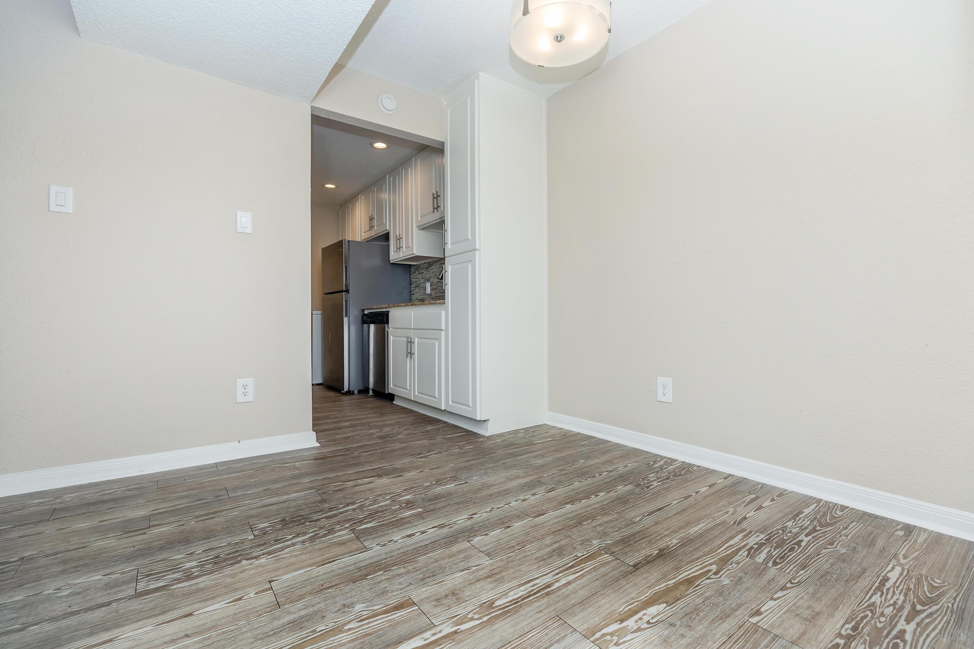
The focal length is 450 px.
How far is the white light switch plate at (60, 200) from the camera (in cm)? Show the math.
Edges: (61, 186), (61, 212)
Real span ≈ 11.2 cm
Span in pixels = 212 − 186 = 26 px
Distance = focal length × real span ÷ span in pixels = 450 × 11.2 ÷ 26 = 193.8 cm
